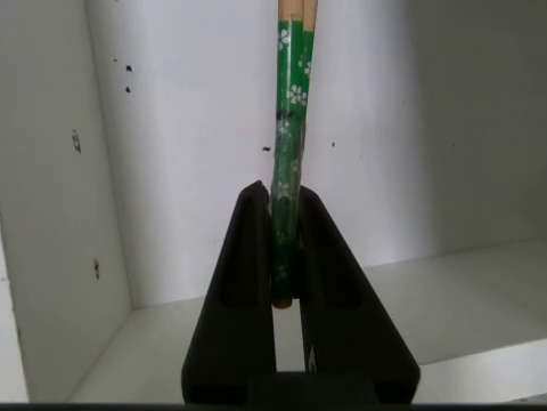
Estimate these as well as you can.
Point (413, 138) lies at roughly 10 inches from the camera.
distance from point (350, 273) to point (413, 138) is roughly 7 inches
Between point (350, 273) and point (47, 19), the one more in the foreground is point (350, 273).
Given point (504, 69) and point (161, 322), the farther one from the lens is point (504, 69).
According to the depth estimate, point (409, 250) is 10 inches from the camera.
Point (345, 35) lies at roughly 10 inches from the camera.
